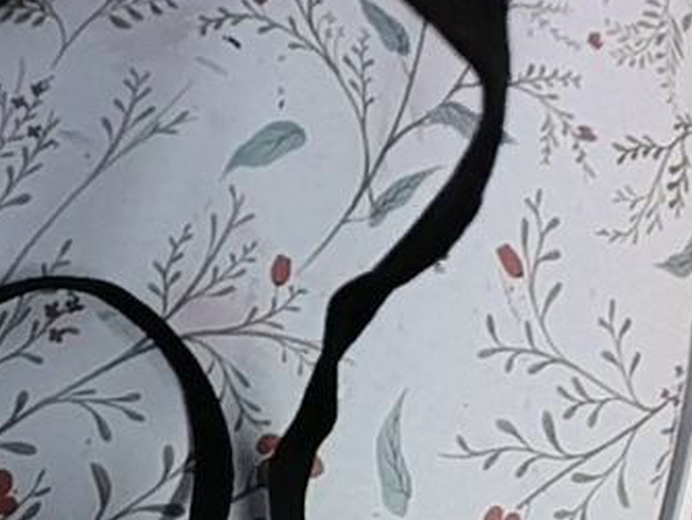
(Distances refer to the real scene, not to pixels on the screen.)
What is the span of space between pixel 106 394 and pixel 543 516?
12.4 cm

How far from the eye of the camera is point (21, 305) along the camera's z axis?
15.7 centimetres

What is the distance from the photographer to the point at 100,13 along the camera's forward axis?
18.5 cm

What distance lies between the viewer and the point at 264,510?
16.3cm

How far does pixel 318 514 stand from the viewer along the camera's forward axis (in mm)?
167

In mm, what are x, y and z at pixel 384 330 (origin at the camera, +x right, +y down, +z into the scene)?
(10, 19, 187)

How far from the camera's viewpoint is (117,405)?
15.8cm

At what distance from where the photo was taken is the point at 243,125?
190 millimetres

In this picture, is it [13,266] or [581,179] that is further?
[581,179]

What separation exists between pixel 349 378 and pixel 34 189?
9.4 centimetres

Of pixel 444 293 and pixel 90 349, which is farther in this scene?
pixel 444 293

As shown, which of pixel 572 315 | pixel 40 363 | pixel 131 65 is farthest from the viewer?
pixel 572 315

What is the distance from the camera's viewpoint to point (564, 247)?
0.215 meters

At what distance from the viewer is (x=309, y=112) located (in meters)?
0.198

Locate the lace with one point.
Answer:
[357,313]

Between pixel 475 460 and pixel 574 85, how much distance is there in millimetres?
133

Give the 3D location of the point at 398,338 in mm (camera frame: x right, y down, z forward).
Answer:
(14, 21, 187)

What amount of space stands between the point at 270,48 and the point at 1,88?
0.256 ft
